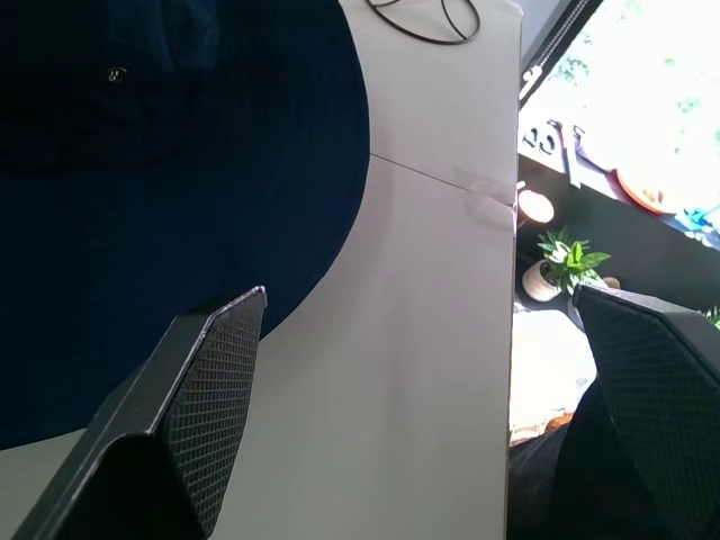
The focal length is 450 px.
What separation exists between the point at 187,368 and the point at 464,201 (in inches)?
13.91

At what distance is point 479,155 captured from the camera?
0.428 metres

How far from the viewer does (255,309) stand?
100 millimetres

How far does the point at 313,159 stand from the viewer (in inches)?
9.60

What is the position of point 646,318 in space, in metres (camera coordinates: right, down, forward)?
(0.050, 0.009, 0.075)

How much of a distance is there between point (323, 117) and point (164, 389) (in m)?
0.213

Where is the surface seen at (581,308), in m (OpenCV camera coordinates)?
(0.052, 0.009, 0.102)

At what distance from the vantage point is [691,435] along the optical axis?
65 mm

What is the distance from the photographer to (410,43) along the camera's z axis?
0.484 m

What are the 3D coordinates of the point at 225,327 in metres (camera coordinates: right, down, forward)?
(-0.023, 0.011, 0.079)

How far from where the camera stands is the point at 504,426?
0.961 feet

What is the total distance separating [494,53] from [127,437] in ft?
1.947

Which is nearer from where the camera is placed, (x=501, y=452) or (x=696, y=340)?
(x=696, y=340)

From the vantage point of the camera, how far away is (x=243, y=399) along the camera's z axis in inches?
3.48

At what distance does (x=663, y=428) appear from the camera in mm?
70

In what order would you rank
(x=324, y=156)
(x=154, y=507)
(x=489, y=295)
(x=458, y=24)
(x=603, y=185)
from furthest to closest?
(x=603, y=185)
(x=458, y=24)
(x=489, y=295)
(x=324, y=156)
(x=154, y=507)

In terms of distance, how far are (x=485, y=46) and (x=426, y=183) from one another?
0.881 feet

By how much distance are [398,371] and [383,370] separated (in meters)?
0.011

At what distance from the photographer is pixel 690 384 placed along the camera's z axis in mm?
65

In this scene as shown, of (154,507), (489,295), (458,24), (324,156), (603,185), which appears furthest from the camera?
(603,185)

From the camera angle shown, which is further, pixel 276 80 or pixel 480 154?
pixel 480 154
